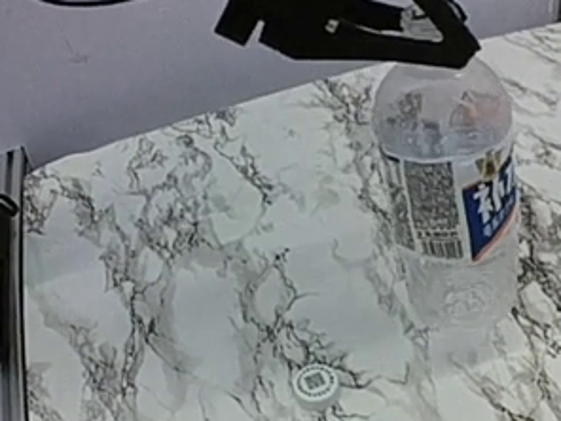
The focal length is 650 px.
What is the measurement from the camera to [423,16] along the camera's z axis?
27.8 cm

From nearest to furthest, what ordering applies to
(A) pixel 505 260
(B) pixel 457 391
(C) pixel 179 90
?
1. (A) pixel 505 260
2. (B) pixel 457 391
3. (C) pixel 179 90

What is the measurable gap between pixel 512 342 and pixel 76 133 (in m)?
0.541

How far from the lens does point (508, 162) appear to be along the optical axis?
12.34 inches

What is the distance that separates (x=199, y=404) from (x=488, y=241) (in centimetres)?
21.7

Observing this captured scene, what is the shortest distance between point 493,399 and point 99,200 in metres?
0.410

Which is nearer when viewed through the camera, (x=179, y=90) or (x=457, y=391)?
(x=457, y=391)

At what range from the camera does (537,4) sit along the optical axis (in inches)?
32.18

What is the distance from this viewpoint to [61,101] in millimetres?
713

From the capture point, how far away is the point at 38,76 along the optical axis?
68.9cm

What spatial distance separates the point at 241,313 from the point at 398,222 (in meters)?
0.173

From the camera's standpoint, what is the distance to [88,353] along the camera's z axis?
0.470 metres

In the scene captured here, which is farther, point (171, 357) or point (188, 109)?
point (188, 109)

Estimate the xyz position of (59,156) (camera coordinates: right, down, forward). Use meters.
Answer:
(-0.262, -0.067, 0.750)

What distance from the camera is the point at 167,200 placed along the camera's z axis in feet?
1.970

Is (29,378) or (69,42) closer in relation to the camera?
(29,378)

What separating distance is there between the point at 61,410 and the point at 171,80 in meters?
0.419

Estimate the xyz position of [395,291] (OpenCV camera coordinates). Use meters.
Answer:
(0.084, 0.059, 0.471)

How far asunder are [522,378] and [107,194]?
1.373 feet

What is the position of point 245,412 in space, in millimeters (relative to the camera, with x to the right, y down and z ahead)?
(-24, 130, 411)

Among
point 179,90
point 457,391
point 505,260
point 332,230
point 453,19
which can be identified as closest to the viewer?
point 453,19

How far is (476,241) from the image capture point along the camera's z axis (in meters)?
0.331

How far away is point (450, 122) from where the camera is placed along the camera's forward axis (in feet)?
0.982
